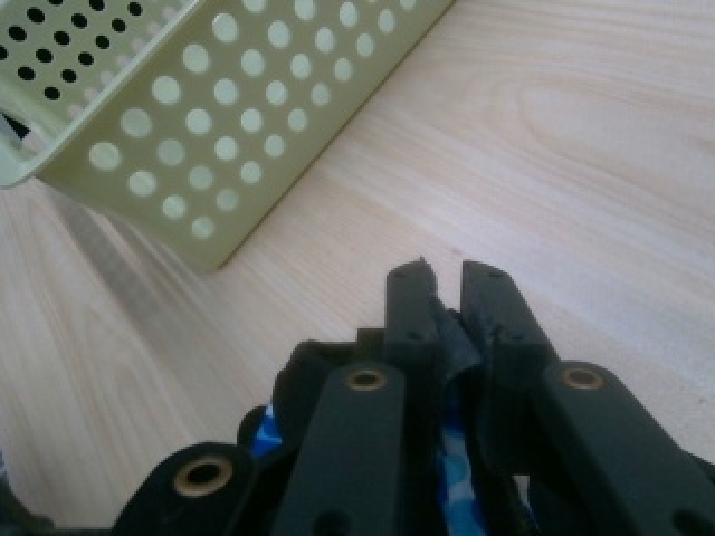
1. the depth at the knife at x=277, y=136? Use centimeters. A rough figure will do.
no knife visible
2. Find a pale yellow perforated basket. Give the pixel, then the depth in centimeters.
x=150, y=123, 17 centimeters
